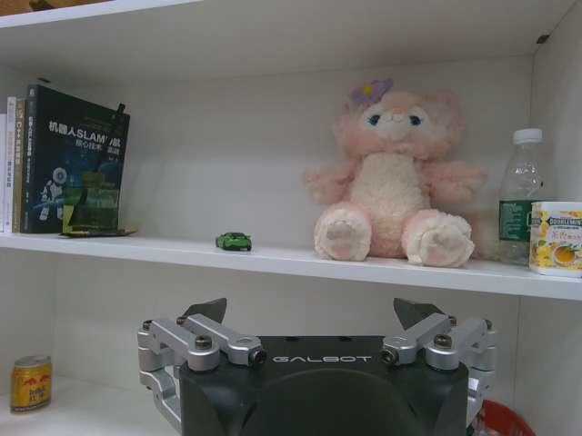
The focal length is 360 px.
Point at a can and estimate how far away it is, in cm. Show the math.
Position in the image: (29, 406)
Edge pixels: (31, 356), (31, 410)
Apparent span = 410 - 356 = 54 px
Actual span ≈ 9.6 cm
Depth = focal length * actual span / apparent span = 360 * 9.6 / 54 = 64.0 cm
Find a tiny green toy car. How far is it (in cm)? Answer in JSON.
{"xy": [235, 242], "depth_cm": 48.3}
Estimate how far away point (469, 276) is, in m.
0.36
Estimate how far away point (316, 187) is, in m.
0.52
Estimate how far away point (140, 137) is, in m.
0.76
